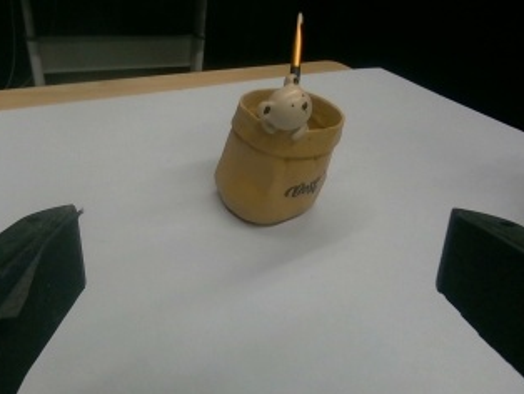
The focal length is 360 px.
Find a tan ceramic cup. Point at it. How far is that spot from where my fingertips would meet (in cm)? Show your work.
Where the fingertips would meet: at (255, 224), depth ≈ 11.4 cm
Tan ceramic cup: at (271, 169), depth ≈ 23.7 cm
Ahead = object depth - fingertip depth = 23.7 - 11.4 = 12.3 cm
Right of the fingertips ≈ 2.1 cm
Down from the fingertips ≈ -2.8 cm
Straight-line distance = sqrt(ahead^2 + right^2 + down^2) = sqrt(12.3^2 + 2.1^2 + (-2.8)^2) = 12.8 cm
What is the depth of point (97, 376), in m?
0.170
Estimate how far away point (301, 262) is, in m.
0.245
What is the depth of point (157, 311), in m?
0.201
